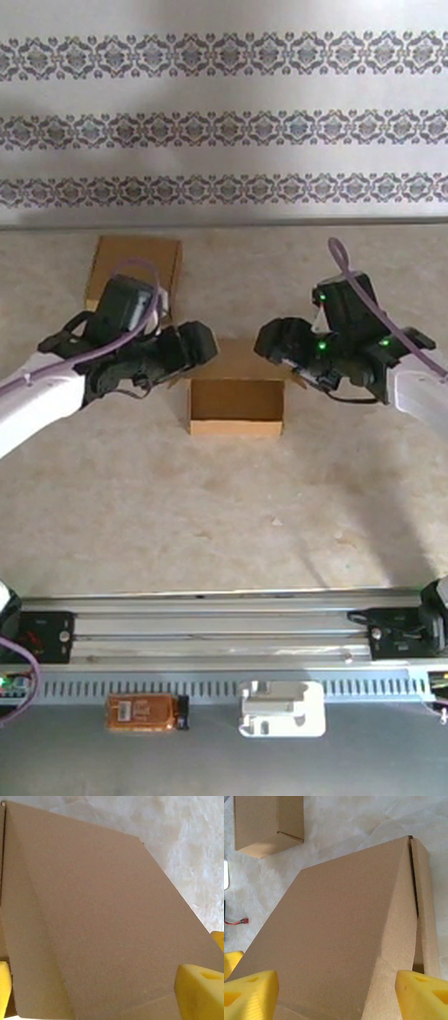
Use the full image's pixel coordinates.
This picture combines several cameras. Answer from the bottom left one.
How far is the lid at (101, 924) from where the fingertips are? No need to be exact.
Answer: 4 cm
